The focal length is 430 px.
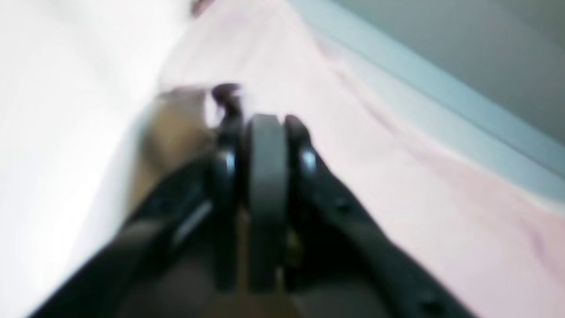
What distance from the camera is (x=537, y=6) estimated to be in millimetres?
497

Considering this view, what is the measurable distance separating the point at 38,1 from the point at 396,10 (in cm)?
39.0

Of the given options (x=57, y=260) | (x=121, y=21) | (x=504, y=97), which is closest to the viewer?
(x=57, y=260)

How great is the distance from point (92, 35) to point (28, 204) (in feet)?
0.53

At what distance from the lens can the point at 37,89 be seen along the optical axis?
31.4cm

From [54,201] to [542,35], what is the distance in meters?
0.55

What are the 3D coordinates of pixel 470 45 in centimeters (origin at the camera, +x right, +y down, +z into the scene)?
(23.1, -14.0, 55.1)

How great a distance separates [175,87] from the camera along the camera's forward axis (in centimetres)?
37.0

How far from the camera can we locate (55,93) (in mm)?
319

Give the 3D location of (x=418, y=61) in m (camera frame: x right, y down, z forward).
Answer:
(0.176, -0.126, 0.576)

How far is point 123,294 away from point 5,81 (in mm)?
315

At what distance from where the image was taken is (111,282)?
0.06m

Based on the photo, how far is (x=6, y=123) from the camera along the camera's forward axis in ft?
0.95

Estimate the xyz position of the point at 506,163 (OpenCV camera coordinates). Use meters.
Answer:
(0.289, 0.006, 0.576)

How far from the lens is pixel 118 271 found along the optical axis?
65 mm

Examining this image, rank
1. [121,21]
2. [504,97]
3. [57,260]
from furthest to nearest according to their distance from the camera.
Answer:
[504,97]
[121,21]
[57,260]

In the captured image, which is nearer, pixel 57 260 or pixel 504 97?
pixel 57 260

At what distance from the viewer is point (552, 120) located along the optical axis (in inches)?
24.50

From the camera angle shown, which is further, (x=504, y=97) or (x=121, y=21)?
(x=504, y=97)

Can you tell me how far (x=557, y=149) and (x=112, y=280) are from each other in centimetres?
72.1

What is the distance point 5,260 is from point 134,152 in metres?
0.12

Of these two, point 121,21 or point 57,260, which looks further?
point 121,21

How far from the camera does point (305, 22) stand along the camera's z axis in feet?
1.66
